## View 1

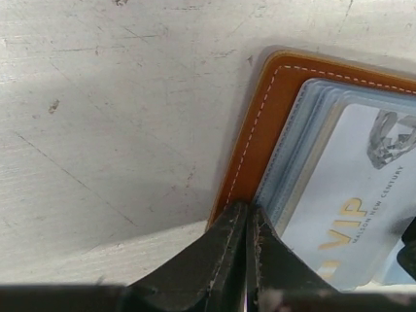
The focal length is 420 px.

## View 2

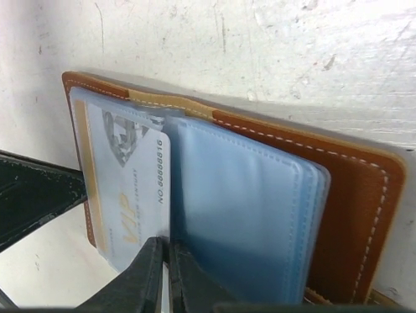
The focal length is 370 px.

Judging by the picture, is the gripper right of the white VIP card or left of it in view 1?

left

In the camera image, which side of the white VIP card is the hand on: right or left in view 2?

right

